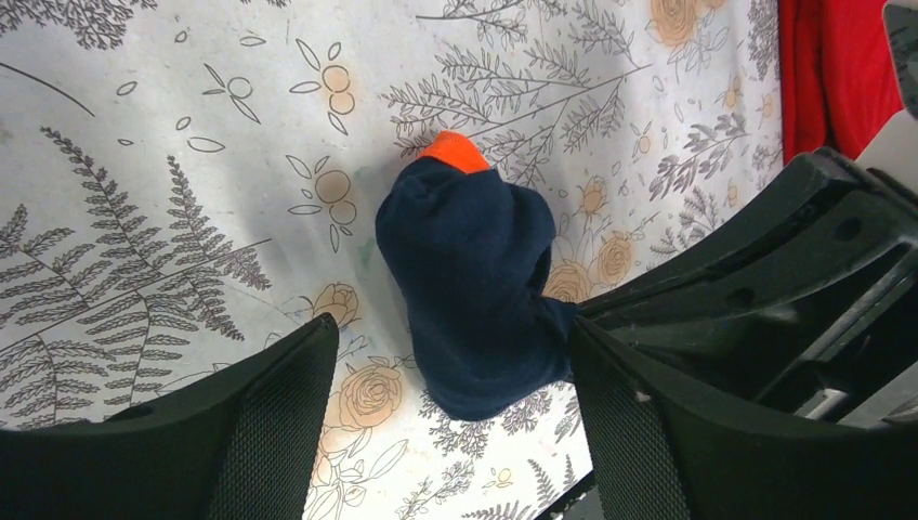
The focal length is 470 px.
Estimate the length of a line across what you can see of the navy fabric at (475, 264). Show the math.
Physical span ≈ 8.4 cm
Opposite edges: (442, 163), (520, 398)
Span in the image = sqrt((520 - 442)^2 + (398 - 163)^2) = 248 px
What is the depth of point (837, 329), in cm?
13.5
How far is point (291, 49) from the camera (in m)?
0.151
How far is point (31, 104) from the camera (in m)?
0.119
